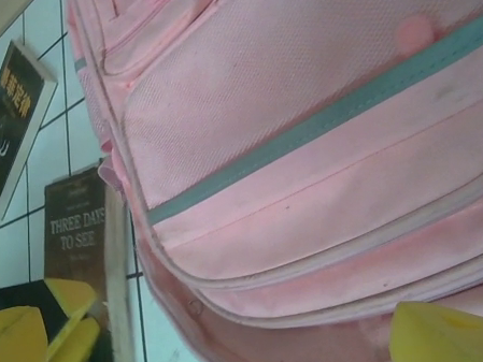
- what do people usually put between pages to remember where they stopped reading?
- a bookmark
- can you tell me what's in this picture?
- a pink backpack lies on a tiled surface next to two dark books, with yellow gripper tips showing at the bottom corners.
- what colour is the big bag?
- pink
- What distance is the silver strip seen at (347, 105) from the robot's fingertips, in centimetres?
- 11.9cm
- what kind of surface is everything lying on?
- white tiles with dark lines
